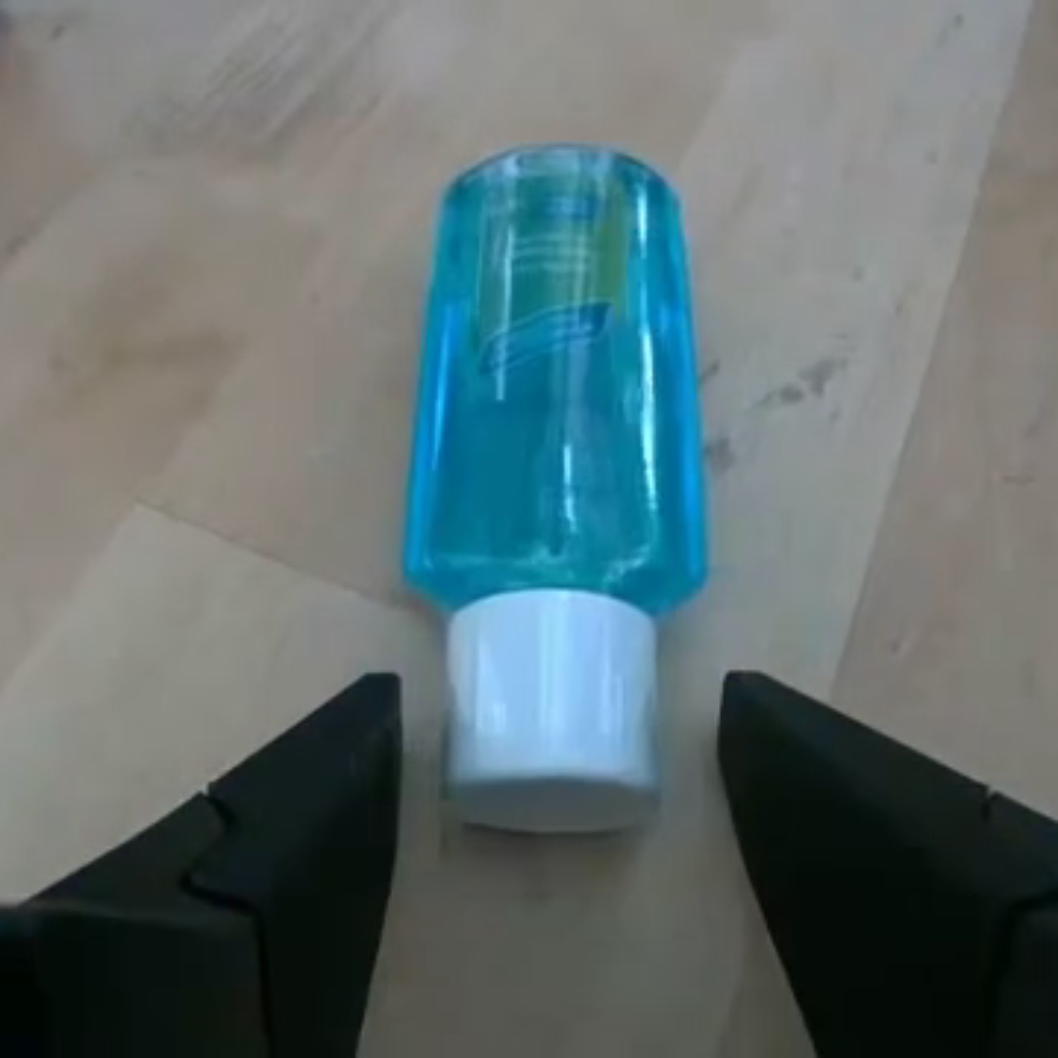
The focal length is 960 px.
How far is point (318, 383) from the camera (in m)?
0.138
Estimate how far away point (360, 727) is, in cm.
8.9
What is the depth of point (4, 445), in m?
0.135
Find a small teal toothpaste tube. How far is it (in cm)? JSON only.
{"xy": [548, 383], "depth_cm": 10.7}
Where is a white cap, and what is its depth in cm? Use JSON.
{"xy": [548, 700], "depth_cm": 9.2}
